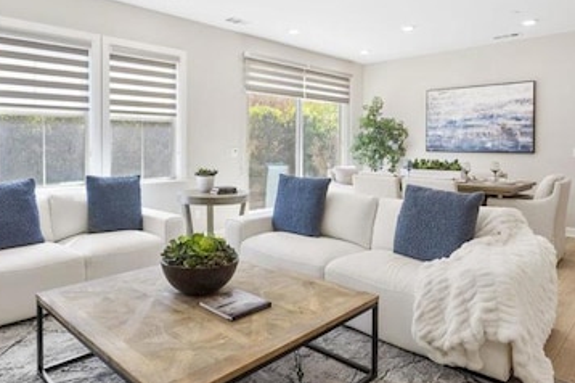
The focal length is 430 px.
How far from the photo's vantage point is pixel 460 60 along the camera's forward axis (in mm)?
6593

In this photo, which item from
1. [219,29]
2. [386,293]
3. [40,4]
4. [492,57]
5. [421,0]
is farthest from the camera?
[492,57]

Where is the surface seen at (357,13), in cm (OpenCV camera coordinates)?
(76, -198, 467)

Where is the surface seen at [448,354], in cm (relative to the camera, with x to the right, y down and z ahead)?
(83, 83, 243)

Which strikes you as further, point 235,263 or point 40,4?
point 40,4

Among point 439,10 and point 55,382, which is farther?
point 439,10

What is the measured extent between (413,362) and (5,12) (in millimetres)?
4006

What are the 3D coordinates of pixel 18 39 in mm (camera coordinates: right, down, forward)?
(-2349, -1324, 3490)

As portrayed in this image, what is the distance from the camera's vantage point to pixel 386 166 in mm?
7318

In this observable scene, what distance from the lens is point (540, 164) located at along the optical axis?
6090 millimetres

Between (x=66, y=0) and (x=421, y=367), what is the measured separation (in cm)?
406

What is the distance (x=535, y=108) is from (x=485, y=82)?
2.44 ft

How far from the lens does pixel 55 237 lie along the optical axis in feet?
11.3

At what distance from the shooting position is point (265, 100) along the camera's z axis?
5.93 m

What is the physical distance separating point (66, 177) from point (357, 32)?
388 cm

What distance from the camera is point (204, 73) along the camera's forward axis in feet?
16.4

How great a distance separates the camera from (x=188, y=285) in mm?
2086

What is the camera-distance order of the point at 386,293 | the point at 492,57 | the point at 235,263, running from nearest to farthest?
1. the point at 235,263
2. the point at 386,293
3. the point at 492,57

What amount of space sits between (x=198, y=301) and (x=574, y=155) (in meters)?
5.64

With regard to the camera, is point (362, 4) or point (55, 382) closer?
point (55, 382)

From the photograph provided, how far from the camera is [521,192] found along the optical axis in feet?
15.7

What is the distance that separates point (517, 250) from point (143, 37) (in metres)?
3.87

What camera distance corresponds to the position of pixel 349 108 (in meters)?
7.46
